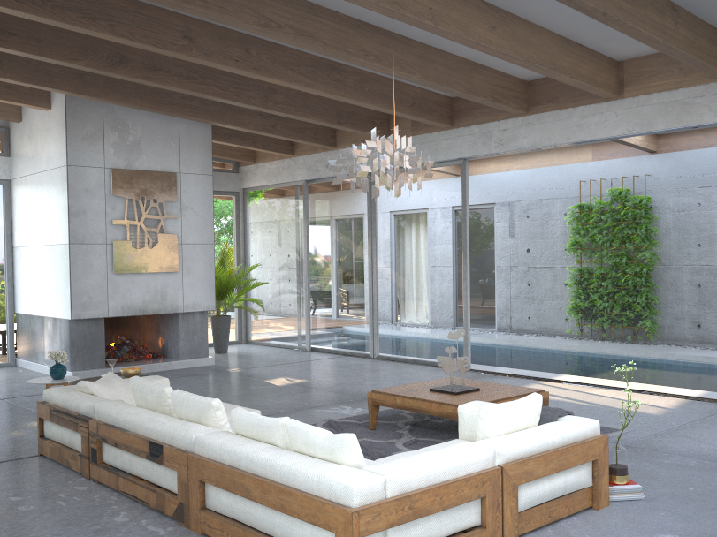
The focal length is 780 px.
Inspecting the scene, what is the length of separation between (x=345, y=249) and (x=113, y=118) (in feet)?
12.5

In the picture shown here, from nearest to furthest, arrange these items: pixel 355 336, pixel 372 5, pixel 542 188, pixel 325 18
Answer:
pixel 372 5, pixel 325 18, pixel 355 336, pixel 542 188

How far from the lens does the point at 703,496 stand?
15.3 ft

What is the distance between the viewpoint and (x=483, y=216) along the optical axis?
15305 mm

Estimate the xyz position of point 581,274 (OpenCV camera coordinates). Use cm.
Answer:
(382, 10, 1337)

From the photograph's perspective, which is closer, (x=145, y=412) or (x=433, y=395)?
(x=145, y=412)

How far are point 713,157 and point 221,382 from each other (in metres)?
8.00

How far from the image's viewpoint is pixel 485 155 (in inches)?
384

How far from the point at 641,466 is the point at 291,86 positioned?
5.30 meters

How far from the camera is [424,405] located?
6.14 m

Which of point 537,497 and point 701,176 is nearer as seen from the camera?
point 537,497

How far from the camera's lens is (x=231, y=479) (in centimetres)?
396

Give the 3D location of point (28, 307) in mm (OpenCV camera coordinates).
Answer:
(-4561, 546, 10951)

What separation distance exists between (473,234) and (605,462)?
11.2 m

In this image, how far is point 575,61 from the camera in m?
7.72

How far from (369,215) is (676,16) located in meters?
5.66

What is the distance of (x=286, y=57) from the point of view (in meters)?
8.32

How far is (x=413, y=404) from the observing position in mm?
6234

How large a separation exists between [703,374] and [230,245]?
7.91m

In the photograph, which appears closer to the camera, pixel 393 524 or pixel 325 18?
pixel 393 524

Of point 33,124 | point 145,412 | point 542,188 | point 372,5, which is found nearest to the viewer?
point 145,412

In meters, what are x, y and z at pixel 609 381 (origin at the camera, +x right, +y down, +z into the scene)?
(2.90, 1.31, 8.97)

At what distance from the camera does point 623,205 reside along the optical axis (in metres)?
12.8
